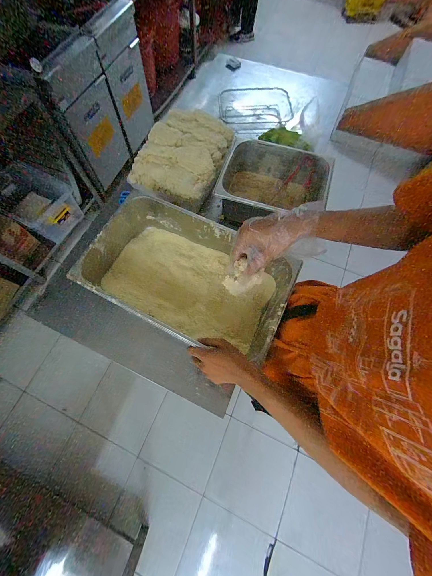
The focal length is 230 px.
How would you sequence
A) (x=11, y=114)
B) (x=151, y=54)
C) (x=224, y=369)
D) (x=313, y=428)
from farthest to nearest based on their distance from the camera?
(x=151, y=54)
(x=11, y=114)
(x=224, y=369)
(x=313, y=428)

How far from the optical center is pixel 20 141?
1258mm

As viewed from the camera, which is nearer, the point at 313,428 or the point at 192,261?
the point at 313,428

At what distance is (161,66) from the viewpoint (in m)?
2.000

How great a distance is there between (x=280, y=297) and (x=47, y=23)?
192.2 cm

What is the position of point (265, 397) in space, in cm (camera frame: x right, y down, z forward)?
(9.1, 20.5, 44.8)

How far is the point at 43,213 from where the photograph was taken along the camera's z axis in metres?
1.438

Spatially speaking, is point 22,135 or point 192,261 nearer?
point 192,261

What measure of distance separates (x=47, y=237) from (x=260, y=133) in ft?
4.790

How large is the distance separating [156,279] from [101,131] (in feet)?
4.883

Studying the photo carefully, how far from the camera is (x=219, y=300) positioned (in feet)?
2.242

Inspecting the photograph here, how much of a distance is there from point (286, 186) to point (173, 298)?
0.585 m

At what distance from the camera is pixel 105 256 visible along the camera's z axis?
0.663m

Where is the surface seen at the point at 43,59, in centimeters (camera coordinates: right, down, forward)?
(-101.5, -133.8, 121.5)

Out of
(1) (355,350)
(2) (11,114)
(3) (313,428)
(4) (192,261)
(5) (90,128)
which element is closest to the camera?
(1) (355,350)

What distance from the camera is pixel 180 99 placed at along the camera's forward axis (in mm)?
2185

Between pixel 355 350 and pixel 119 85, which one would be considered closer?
pixel 355 350

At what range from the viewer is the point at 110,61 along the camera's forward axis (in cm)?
142.5

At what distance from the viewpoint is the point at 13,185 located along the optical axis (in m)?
1.317

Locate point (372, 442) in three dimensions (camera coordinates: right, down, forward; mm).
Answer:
(186, 186, 299)

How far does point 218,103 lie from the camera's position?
1.027m

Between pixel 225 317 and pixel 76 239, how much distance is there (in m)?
1.506

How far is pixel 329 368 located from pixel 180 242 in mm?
553
